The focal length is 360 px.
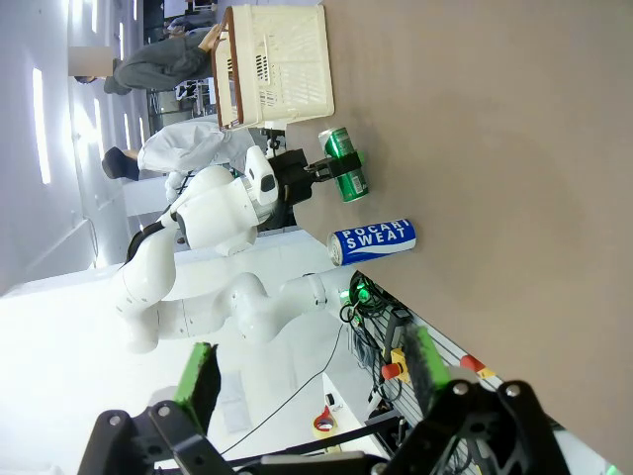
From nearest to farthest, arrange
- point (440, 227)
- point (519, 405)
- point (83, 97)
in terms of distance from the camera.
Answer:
point (519, 405), point (440, 227), point (83, 97)

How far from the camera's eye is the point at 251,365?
7.180 ft

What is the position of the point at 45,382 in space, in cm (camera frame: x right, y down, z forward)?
(-173.7, 88.7, 169.7)

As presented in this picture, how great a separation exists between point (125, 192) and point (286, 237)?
170.43 inches

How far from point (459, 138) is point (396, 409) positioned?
895 millimetres

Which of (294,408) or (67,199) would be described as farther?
(67,199)

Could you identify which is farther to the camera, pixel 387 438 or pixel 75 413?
pixel 75 413

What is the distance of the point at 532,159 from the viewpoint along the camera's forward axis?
0.306m

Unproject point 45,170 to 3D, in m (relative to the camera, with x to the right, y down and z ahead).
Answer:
(-2.319, -0.635, 2.381)

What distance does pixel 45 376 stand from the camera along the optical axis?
1.688 metres

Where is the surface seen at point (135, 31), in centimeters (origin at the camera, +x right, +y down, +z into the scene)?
(-352.6, -419.5, 547.2)

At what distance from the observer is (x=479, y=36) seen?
321 mm

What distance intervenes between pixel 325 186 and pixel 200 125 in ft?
4.043

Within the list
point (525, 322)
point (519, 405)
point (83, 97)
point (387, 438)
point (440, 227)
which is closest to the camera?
point (519, 405)

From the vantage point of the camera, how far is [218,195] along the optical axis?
0.539 meters

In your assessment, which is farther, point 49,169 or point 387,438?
point 49,169

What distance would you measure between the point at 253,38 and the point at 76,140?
3.626 m

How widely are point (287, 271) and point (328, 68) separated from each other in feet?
5.043

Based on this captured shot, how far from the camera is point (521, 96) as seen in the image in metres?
0.297

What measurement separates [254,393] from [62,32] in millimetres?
3953

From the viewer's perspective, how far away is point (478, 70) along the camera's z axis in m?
0.341

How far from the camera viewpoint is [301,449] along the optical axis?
2.234 feet

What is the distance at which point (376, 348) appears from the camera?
1010 mm
